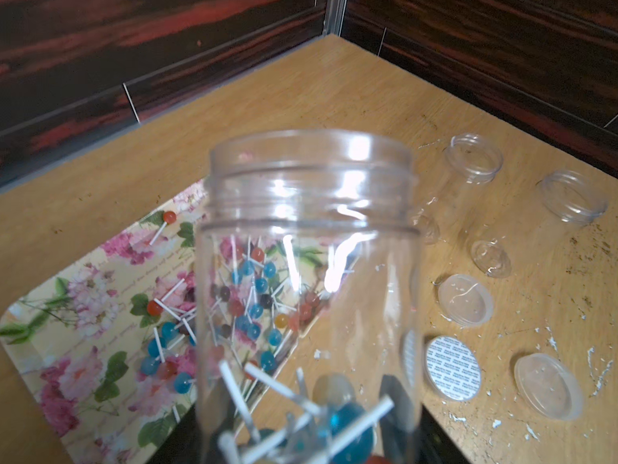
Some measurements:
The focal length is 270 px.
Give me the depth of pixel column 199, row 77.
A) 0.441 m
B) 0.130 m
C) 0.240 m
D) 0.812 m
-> A
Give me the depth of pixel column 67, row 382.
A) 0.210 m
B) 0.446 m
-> A
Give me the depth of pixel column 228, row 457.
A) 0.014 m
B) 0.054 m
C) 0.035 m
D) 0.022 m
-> B
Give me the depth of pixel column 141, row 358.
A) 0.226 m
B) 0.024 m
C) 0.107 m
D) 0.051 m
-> A
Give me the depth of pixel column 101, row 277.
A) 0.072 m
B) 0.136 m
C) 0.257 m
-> C
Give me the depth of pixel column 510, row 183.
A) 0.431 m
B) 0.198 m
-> A
